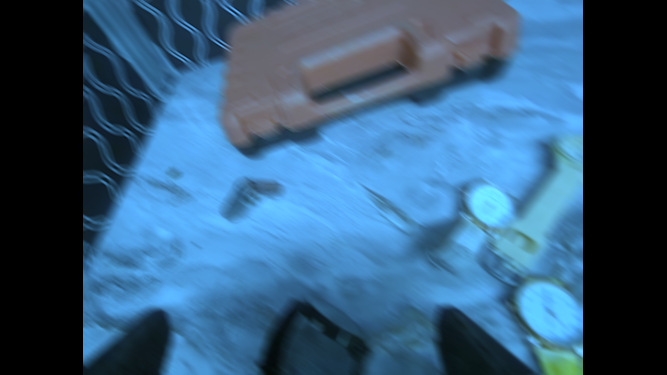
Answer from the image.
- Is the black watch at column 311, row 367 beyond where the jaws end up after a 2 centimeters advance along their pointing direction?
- yes
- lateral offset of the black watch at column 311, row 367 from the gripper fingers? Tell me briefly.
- 0.4 centimeters right to line up with the black watch at column 311, row 367.
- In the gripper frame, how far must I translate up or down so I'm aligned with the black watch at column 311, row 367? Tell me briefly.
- Just 9.5 centimeters down.
